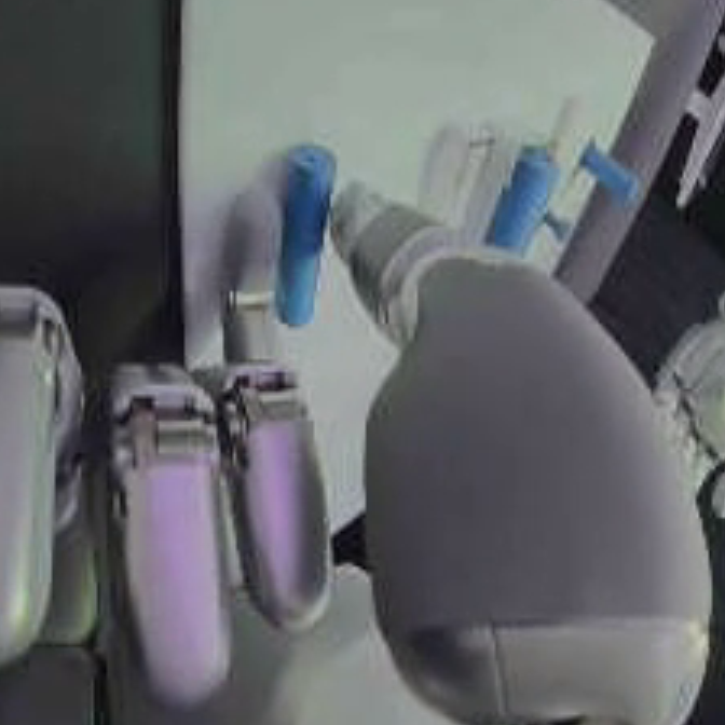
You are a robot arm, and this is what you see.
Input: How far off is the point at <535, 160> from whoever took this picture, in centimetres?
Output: 18.5
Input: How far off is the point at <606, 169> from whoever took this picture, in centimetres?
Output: 26.3
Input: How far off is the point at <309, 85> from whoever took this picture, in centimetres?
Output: 11.1
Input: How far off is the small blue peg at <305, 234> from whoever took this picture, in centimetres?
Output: 12.6
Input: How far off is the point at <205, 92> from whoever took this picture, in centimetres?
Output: 9.1
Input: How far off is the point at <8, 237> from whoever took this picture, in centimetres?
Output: 7.8
